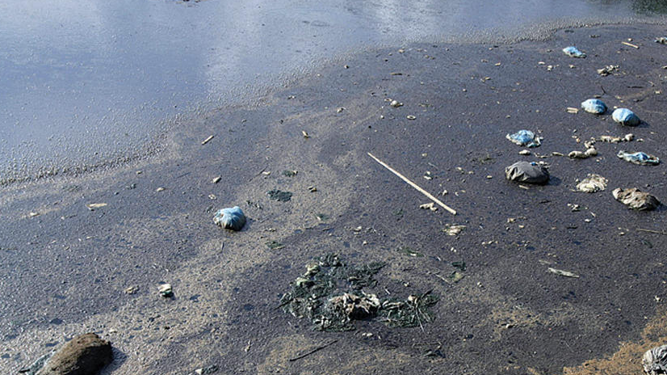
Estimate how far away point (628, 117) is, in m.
6.281
